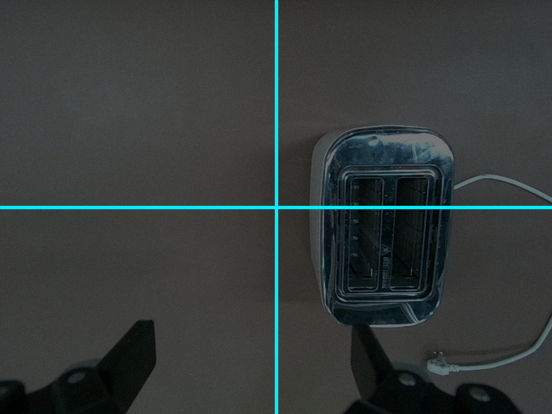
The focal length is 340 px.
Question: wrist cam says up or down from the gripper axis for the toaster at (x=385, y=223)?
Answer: up

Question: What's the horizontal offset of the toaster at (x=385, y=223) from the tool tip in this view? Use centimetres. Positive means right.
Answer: +13.9

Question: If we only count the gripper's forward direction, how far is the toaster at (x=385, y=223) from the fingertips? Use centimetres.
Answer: 23.0

